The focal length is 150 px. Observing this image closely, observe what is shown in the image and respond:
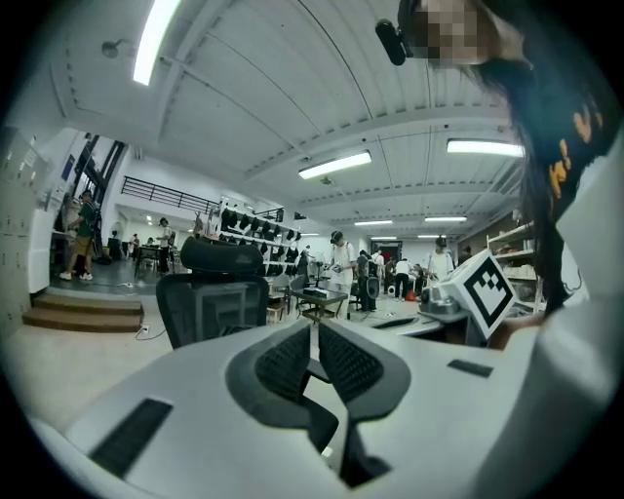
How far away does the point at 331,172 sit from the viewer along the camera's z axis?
2.726 metres

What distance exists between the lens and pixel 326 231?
485.6 cm

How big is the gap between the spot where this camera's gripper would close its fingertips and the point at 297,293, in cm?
191.6

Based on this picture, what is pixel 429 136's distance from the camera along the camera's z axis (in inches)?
55.51

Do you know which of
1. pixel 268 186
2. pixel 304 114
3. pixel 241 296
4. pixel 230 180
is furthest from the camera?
pixel 268 186

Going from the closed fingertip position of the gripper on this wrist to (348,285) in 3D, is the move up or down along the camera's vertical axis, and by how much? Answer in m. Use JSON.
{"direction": "down", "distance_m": 0.565}

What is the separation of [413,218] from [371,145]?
3159 mm

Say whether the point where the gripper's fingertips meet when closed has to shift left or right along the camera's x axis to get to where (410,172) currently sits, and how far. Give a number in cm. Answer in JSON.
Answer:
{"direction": "right", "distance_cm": 180.9}

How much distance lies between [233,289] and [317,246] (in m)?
4.545

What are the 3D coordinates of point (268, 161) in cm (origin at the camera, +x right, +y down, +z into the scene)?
(-84.1, -162.0, 242.3)

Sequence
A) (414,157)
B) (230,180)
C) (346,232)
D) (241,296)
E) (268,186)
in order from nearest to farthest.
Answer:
1. (241,296)
2. (414,157)
3. (230,180)
4. (268,186)
5. (346,232)

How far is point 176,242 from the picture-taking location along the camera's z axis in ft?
20.374

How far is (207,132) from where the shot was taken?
158.7 cm

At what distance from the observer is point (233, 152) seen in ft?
7.048

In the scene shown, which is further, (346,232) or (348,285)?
(346,232)

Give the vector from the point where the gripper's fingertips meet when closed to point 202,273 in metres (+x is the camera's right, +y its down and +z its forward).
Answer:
(-0.494, 0.055, 0.436)

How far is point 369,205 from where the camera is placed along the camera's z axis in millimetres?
3950

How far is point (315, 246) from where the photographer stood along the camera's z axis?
5186mm

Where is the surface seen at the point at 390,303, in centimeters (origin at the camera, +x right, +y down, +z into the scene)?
(221.7, 160.1, 384.6)

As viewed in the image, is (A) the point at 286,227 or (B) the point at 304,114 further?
(A) the point at 286,227

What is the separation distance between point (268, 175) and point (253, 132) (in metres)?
1.230

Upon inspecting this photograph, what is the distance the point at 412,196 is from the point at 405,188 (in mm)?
446

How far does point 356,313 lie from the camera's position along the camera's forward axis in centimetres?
312.1

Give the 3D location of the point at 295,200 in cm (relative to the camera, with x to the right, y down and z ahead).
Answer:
(-52.8, -140.9, 413.1)

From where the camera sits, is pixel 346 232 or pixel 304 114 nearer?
pixel 304 114

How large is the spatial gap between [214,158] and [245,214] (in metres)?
1.376

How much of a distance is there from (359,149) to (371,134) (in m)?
0.481
